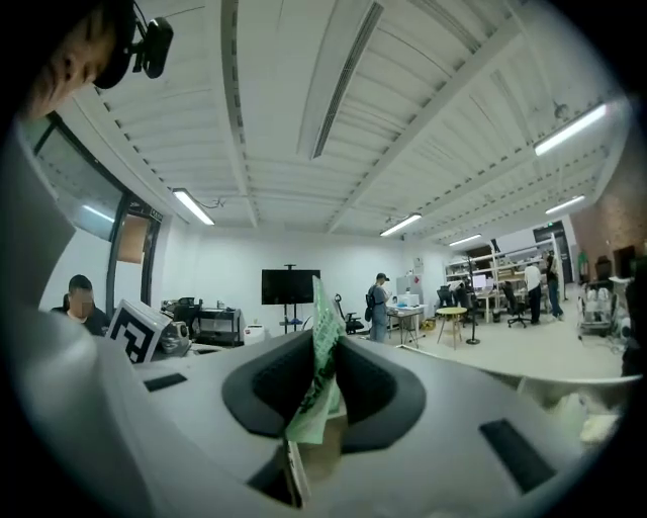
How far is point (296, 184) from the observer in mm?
2305

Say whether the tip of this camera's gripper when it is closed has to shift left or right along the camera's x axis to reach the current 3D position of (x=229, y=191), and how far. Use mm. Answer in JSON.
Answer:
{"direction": "left", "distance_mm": 1611}

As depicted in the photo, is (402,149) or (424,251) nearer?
(402,149)

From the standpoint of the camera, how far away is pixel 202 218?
7.257 feet

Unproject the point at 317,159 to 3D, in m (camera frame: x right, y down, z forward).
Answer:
(-0.084, -1.260, 1.779)

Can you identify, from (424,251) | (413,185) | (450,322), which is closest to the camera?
(413,185)

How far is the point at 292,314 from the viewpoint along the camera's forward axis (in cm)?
318.3

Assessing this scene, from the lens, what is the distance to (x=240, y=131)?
124.6cm

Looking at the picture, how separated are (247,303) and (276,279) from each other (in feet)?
2.986

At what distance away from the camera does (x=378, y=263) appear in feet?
13.357

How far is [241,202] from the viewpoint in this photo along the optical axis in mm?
2563

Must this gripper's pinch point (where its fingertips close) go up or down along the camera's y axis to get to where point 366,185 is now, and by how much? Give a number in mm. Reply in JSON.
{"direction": "up", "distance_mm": 1123}

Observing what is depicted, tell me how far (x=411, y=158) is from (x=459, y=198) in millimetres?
1444

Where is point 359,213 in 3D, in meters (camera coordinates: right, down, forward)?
(0.776, -0.941, 3.260)

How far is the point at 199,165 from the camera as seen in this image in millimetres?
1547

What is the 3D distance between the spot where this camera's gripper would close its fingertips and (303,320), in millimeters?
3395

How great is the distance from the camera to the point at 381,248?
4.210 meters

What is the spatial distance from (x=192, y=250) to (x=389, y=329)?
5347 mm

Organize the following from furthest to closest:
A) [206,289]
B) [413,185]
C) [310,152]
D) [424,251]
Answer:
[424,251] > [206,289] > [413,185] > [310,152]

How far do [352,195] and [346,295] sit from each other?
91.43 inches

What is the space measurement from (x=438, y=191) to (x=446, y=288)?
2.934 meters

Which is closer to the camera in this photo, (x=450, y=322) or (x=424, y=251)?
(x=450, y=322)

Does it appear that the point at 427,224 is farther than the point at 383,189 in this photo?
Yes

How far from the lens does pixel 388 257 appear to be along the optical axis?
4.204 metres

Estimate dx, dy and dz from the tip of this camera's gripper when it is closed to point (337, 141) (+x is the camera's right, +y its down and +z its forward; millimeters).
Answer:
(153, -1370, 1386)

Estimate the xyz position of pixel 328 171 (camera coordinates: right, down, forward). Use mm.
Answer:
(53, -1223, 2024)

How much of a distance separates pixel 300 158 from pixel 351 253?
2678 mm
